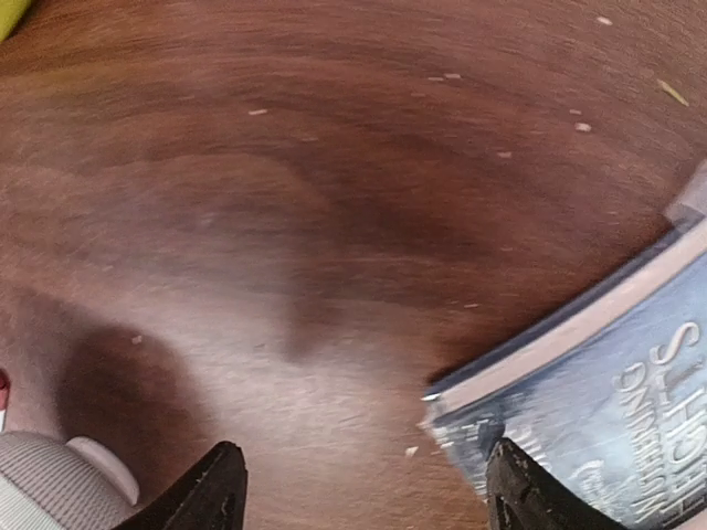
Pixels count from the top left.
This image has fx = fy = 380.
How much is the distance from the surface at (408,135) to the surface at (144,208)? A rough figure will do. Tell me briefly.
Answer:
About 3 inches, straight-line.
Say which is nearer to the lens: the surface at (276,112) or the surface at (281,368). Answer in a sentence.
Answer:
The surface at (276,112) is closest.
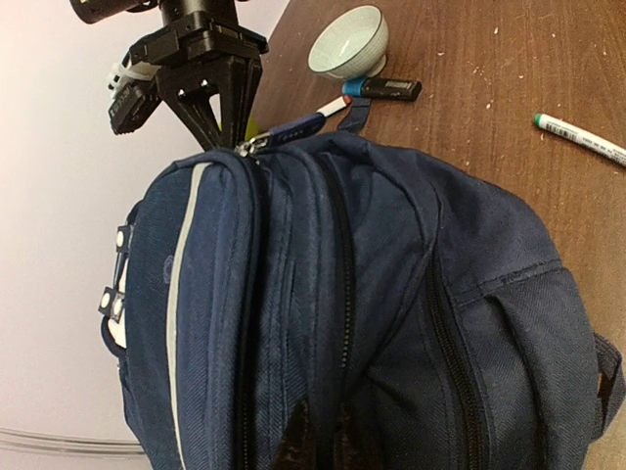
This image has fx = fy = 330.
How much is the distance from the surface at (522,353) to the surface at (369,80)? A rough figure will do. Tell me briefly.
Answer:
About 13 inches, straight-line.
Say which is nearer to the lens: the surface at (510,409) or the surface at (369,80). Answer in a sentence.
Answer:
The surface at (510,409) is closest.
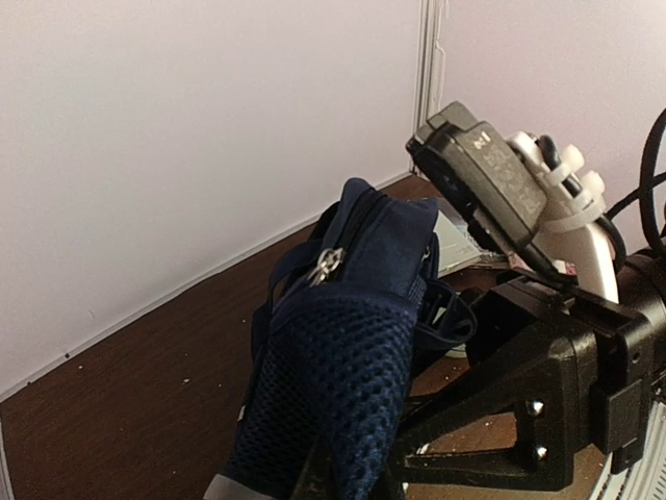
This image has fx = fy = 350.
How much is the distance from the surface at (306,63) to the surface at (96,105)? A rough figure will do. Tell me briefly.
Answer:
About 15 inches, straight-line.
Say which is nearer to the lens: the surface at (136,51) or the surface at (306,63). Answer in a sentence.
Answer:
The surface at (136,51) is closest.
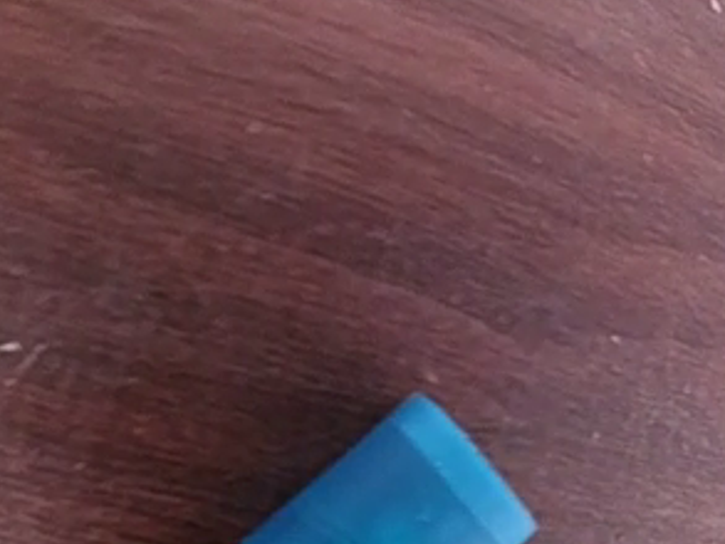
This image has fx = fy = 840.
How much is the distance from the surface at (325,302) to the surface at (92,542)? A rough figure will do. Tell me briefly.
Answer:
About 2 inches, straight-line.
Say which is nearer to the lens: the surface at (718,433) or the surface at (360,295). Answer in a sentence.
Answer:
The surface at (360,295) is closest.
